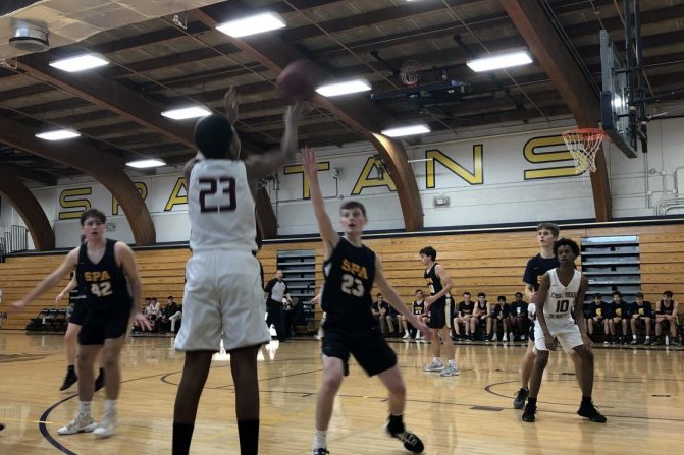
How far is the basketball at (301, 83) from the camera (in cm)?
341.8
